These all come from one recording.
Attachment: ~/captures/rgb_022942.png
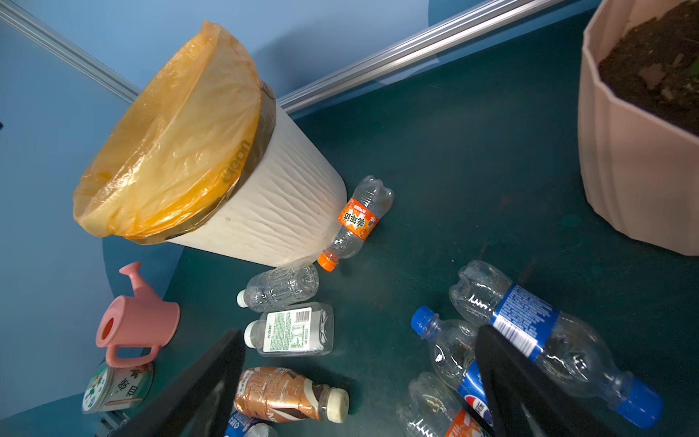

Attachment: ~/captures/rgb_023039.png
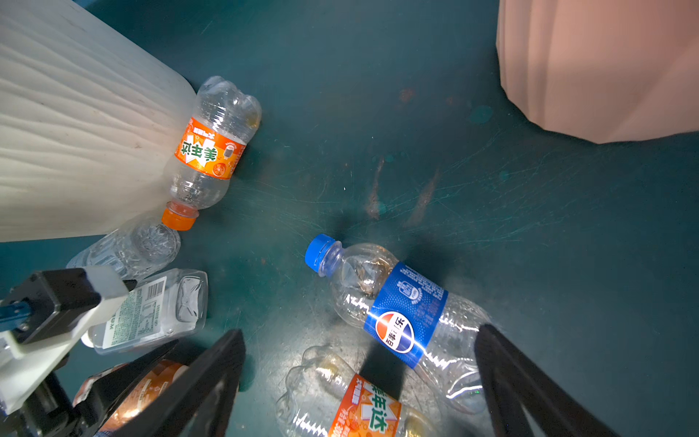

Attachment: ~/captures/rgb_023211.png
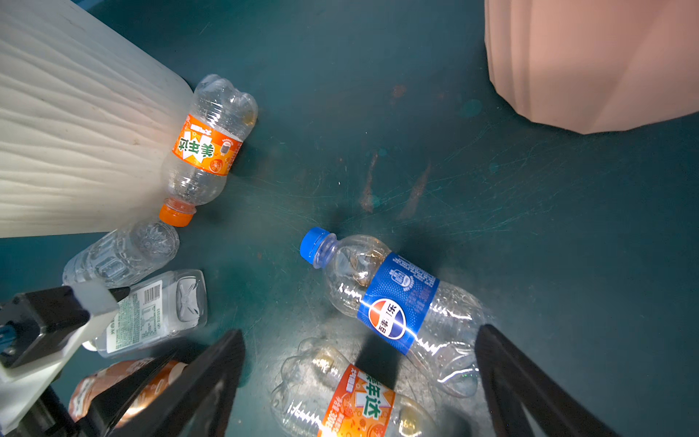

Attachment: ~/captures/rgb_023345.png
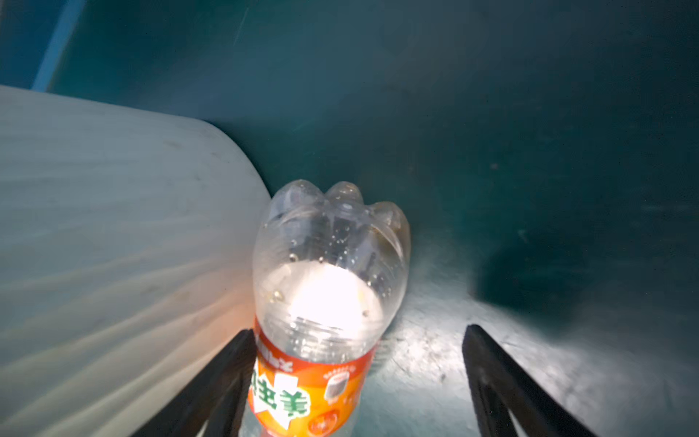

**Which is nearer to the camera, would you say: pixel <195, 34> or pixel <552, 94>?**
Pixel <552, 94>

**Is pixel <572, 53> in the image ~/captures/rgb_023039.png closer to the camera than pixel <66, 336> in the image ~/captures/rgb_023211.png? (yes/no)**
Yes

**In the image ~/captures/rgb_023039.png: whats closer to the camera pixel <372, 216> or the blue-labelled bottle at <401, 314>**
The blue-labelled bottle at <401, 314>

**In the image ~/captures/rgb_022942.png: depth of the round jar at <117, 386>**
506 millimetres

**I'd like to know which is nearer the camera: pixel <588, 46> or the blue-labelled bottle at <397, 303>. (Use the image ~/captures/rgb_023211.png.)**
Pixel <588, 46>

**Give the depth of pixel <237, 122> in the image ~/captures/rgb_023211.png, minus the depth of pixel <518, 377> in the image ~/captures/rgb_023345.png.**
197 millimetres

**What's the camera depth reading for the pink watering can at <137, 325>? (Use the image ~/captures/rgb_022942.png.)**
524 millimetres

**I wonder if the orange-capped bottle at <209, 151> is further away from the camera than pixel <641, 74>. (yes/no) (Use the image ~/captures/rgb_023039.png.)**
Yes

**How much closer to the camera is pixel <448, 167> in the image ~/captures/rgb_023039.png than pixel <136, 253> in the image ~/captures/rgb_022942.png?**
442 millimetres

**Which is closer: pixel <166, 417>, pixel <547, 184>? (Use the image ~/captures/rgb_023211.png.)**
Pixel <166, 417>

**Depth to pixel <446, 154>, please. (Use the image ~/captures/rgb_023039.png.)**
220 millimetres

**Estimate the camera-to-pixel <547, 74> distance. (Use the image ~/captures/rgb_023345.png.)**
85 millimetres

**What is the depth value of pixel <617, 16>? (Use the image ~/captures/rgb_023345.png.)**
75 millimetres

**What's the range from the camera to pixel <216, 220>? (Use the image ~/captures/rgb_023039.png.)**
297 millimetres

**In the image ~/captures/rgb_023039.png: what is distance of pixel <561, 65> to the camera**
122 millimetres

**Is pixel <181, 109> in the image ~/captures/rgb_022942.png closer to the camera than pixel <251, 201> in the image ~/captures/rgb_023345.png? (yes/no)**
No

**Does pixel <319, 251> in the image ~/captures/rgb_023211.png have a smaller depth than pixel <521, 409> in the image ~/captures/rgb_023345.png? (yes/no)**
No

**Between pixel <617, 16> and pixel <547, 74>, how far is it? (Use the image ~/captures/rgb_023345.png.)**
21 millimetres

